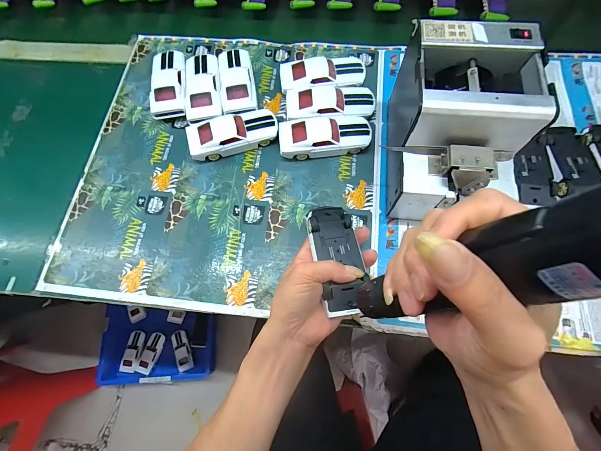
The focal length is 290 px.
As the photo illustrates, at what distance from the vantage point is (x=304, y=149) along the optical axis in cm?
40.8

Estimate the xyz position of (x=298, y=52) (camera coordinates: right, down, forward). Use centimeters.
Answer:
(-0.3, -29.5, 49.8)

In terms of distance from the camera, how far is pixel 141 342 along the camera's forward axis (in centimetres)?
105.3

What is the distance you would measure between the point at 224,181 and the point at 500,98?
0.337 meters

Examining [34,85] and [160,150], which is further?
[34,85]

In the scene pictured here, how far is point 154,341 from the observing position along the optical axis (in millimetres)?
1054

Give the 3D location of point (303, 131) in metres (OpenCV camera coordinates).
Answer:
(0.004, -0.132, 0.410)

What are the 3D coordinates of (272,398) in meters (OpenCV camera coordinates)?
(-0.028, 0.171, 0.289)

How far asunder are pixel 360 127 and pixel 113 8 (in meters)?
0.544

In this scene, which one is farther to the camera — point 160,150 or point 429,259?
point 160,150

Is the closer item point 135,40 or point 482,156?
point 482,156

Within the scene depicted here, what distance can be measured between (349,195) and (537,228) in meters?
0.301

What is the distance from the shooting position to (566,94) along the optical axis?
1.447 feet

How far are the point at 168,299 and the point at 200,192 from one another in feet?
0.499

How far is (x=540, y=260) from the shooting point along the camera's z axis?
0.114 m

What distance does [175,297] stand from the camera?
372mm

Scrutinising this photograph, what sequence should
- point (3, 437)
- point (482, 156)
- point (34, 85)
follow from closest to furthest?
point (482, 156) → point (34, 85) → point (3, 437)

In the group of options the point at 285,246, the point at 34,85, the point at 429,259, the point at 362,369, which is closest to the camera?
the point at 429,259

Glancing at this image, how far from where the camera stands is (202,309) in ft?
1.191

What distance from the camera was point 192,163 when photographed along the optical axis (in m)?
0.435

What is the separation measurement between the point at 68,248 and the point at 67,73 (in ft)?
1.062

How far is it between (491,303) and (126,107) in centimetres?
55.3

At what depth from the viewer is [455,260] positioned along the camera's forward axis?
121mm
